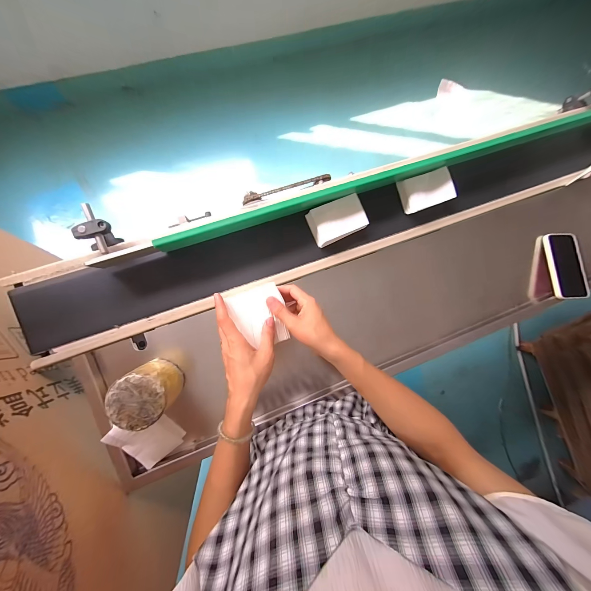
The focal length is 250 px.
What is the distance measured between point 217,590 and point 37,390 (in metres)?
0.421

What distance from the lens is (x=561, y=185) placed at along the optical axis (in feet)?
1.992

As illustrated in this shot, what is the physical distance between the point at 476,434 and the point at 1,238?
2.539 m

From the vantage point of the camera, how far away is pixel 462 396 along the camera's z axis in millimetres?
1729

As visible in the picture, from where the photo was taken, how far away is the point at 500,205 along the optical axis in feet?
1.867

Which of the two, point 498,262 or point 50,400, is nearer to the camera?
point 50,400

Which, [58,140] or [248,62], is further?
[248,62]

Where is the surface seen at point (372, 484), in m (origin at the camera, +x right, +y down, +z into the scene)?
(0.071, 0.175, 0.231)

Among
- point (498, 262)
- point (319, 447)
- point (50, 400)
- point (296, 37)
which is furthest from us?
point (296, 37)

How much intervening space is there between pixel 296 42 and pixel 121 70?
3.116ft

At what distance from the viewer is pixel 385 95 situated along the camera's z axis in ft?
7.070

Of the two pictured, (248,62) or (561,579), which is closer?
(561,579)

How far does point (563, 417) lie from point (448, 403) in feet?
1.871

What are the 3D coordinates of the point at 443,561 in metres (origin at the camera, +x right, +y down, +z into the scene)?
(0.104, 0.188, 0.177)

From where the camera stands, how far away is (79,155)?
4.310 ft

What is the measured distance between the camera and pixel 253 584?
190 mm

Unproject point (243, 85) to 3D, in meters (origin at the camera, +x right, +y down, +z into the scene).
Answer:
(-0.307, -1.236, 1.467)

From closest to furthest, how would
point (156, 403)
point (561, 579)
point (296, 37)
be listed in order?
1. point (561, 579)
2. point (156, 403)
3. point (296, 37)

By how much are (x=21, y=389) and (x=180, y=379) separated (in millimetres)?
227

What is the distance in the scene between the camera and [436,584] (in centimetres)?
16.9

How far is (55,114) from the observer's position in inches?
49.07

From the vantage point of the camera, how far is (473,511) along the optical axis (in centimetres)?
20.8

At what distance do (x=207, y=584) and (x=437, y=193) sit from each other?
0.677 meters
